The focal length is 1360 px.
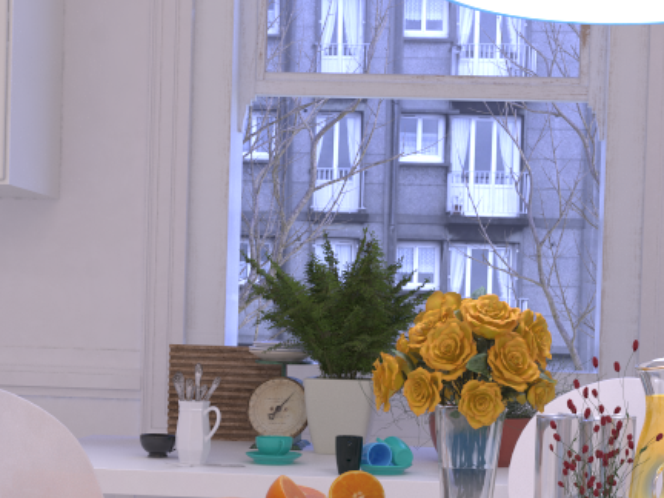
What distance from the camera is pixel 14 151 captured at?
3451 mm

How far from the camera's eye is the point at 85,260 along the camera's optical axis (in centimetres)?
378

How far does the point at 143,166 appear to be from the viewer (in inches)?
148

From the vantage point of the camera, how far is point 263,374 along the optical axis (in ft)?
11.1

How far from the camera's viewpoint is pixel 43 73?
144 inches

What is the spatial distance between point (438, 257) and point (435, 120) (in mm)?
700

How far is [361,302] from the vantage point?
3112 mm

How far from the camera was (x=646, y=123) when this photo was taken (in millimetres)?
3645

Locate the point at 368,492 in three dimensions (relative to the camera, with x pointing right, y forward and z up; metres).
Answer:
(0.05, 1.81, -0.33)

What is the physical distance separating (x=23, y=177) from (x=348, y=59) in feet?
3.16

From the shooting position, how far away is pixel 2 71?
342cm

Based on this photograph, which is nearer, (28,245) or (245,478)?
(245,478)

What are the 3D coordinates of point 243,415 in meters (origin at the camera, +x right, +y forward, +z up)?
(-0.22, 3.38, -0.41)

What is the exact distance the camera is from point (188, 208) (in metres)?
3.78

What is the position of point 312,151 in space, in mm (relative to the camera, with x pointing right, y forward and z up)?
(-74, 5466, 384)

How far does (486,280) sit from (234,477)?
174 inches

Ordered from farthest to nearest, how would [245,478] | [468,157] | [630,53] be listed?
1. [468,157]
2. [630,53]
3. [245,478]

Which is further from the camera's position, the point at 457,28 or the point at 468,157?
the point at 468,157

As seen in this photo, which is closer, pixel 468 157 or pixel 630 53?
pixel 630 53

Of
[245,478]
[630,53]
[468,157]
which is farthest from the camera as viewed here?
[468,157]

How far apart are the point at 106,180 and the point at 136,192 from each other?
0.09 metres

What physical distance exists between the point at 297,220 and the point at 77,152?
3.34 metres

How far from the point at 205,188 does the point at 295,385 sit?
78 cm
